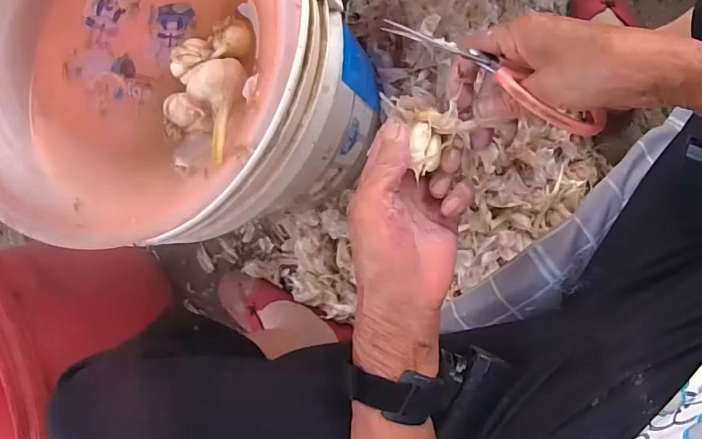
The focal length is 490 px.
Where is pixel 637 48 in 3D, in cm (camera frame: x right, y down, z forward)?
(14.5, -9.0, 21.1)

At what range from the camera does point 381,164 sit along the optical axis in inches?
11.35

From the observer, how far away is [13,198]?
327 mm

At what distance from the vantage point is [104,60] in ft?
1.311

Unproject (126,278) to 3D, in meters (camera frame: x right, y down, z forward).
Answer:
(-0.364, 0.092, 0.728)

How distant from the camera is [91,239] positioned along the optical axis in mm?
329

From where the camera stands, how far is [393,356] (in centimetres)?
28.2

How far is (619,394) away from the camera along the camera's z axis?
8.79 inches

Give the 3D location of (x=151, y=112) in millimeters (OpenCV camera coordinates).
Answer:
(-187, -97, 422)

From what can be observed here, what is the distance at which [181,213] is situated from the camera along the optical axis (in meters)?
0.335

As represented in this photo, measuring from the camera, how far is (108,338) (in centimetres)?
63.8

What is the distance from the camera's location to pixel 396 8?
591mm
